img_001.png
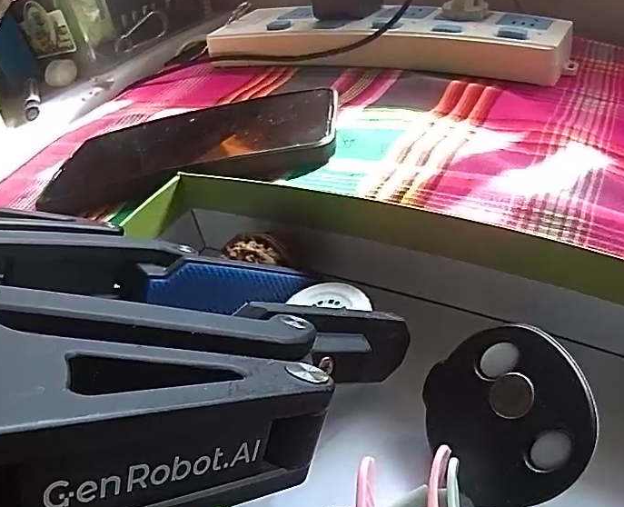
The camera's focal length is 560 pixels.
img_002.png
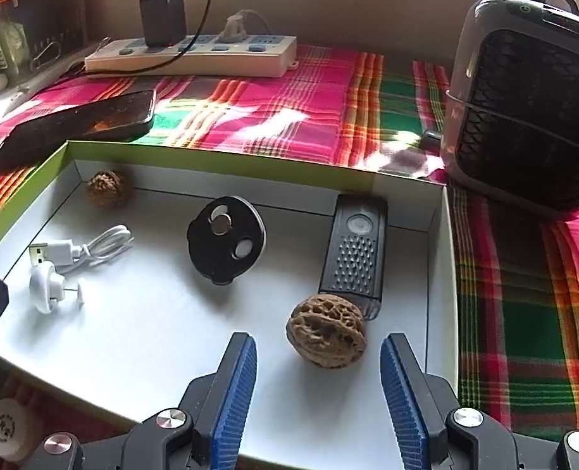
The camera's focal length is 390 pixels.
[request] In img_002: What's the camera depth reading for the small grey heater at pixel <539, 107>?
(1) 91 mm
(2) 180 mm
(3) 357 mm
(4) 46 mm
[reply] 2
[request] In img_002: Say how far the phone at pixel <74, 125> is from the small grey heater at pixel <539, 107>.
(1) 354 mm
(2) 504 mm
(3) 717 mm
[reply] 1
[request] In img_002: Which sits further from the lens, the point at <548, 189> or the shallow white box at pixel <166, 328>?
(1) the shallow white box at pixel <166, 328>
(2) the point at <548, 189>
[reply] 2
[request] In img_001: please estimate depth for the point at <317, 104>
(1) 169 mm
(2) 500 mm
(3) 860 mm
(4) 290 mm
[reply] 4
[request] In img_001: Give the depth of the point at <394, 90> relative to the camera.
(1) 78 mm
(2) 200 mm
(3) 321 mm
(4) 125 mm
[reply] 3
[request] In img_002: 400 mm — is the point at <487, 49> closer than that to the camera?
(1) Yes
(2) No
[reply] 1
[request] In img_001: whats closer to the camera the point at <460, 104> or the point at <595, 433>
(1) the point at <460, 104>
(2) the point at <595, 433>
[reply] 2
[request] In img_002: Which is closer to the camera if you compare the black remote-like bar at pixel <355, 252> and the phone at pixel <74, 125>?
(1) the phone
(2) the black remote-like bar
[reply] 2
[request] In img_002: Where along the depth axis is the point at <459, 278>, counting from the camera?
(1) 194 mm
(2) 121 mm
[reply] 1
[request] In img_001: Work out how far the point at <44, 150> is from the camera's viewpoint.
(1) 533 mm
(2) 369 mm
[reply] 2
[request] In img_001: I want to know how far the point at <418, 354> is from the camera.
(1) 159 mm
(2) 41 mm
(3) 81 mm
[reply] 1
